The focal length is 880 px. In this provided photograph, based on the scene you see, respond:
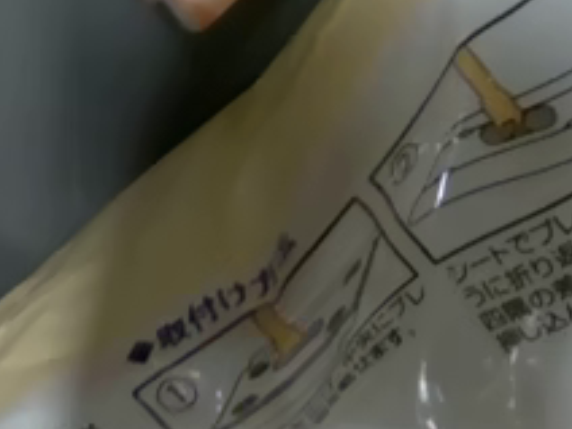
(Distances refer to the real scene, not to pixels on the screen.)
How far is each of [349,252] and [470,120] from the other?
0.058 ft

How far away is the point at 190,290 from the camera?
0.301 ft

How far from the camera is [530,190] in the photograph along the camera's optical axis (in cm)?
9.4

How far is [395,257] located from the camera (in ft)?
0.311

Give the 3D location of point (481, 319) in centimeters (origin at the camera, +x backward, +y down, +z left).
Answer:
(-10.0, 1.1, -2.0)

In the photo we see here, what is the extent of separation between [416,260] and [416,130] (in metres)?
0.014

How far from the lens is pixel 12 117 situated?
0.120 m

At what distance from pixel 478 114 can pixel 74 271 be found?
0.048 m

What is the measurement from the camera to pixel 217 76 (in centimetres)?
12.2

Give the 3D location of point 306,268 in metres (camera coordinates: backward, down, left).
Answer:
(-0.092, 0.006, -0.002)

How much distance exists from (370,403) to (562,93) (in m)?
0.038

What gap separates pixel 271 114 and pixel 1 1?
44mm

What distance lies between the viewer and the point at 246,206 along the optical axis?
9.4cm

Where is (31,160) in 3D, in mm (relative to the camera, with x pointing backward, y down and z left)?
(-122, -8, 37)

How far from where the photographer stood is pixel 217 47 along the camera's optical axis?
0.398 ft

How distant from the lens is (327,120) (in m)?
0.093

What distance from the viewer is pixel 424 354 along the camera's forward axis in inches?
3.97

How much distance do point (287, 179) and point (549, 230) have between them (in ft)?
0.088
